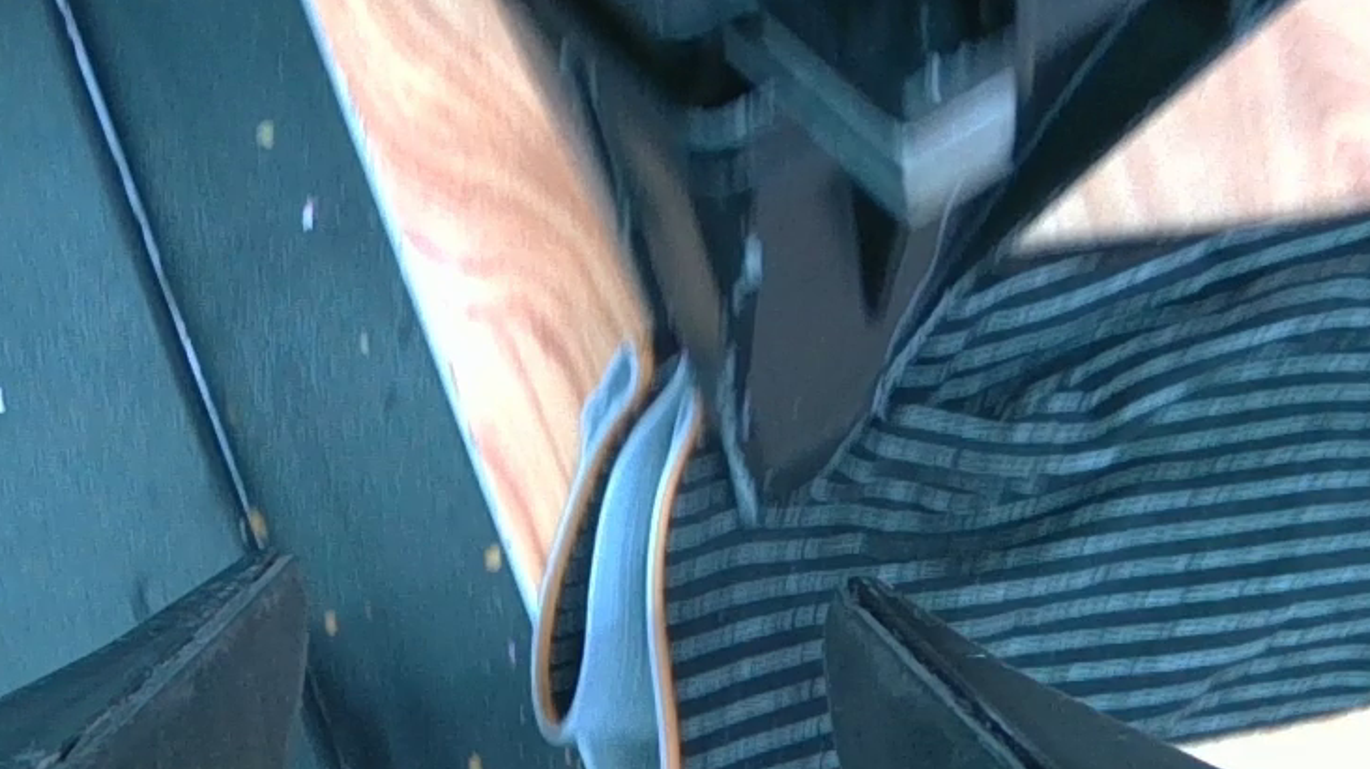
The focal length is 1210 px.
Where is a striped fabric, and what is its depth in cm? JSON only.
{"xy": [1282, 474], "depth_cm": 21.7}
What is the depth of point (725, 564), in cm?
19.7
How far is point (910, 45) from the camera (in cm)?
7.9
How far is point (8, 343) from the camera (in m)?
0.186
